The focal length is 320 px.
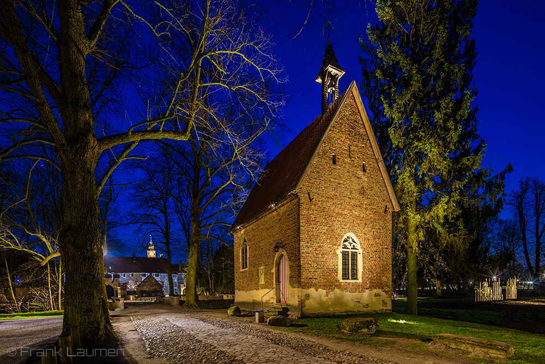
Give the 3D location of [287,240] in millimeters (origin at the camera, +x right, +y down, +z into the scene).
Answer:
(659, 2589, 14023)

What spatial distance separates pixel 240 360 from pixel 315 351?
1.83 metres

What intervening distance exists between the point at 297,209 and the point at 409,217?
20.6ft

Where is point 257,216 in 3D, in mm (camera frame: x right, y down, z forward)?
(-798, 1829, 16984)

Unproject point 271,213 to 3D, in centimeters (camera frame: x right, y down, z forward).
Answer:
(-4, 156, 1597)

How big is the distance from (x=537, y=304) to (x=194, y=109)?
24.6 m

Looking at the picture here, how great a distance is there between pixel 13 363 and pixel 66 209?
10.9ft

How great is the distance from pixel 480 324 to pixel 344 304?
6378mm

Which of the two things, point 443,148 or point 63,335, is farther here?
point 443,148

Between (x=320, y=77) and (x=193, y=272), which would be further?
(x=193, y=272)

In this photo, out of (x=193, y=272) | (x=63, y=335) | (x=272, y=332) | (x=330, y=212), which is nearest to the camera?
(x=63, y=335)

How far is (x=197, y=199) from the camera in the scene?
2245cm

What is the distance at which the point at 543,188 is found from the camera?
3853 centimetres

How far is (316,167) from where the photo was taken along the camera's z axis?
14.0 metres

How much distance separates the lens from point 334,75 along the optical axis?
58.1 ft

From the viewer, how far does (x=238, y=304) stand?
19.8 meters

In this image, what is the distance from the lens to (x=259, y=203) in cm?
1766

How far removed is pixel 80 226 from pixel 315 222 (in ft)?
28.5

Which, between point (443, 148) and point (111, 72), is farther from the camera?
point (443, 148)

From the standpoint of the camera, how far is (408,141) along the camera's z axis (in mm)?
16203

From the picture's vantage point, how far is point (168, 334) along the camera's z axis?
32.1 feet

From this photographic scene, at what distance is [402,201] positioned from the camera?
1628cm

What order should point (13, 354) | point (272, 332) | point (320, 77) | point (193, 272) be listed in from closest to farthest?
point (13, 354)
point (272, 332)
point (320, 77)
point (193, 272)
